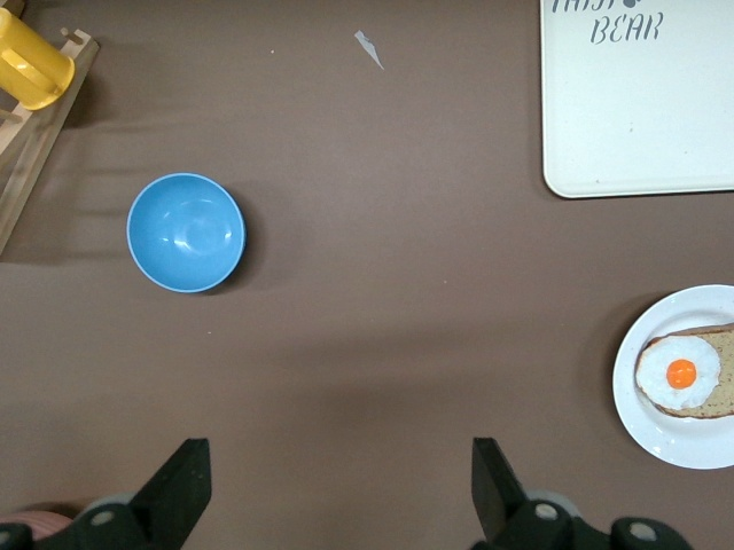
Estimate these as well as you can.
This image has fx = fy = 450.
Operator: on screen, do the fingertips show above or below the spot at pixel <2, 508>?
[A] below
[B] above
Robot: B
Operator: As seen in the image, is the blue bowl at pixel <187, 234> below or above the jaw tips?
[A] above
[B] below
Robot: A
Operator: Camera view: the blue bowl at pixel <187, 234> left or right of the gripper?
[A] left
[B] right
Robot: A
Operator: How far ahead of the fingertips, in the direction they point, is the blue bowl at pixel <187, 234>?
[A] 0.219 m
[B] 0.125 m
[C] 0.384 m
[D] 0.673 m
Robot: C
